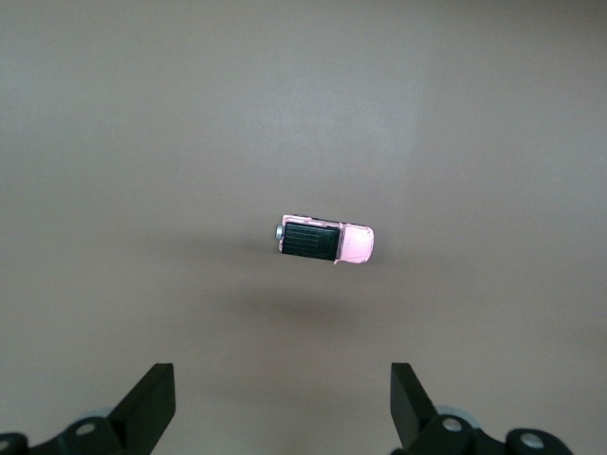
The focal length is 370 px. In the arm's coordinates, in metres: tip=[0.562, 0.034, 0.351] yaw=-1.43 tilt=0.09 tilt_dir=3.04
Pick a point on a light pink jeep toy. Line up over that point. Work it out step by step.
Light pink jeep toy: pixel (304, 236)
Spot straight below the gripper: (303, 237)
Error right in the picture ≈ 0.002 m
Error up in the picture ≈ 0.002 m
Picture right, in the arm's axes = (cos(yaw), sin(yaw)) = (cos(-1.43), sin(-1.43)) = (0.140, -0.990)
Picture up, in the arm's axes = (-sin(yaw), cos(yaw)) = (0.990, 0.140)
Move = error right × picture right + error up × picture up = 0.002 × (0.140, -0.990) + 0.002 × (0.990, 0.140) = (0.002, -0.002) m
Goal = tip + move = (0.562, 0.034) + (0.002, -0.002) = (0.564, 0.032) m
Distance to move = √(0.002² + (-0.002)²) = 0.003 m
Lined up already (within 0.02 m)? 0.003 < 0.02, so yes
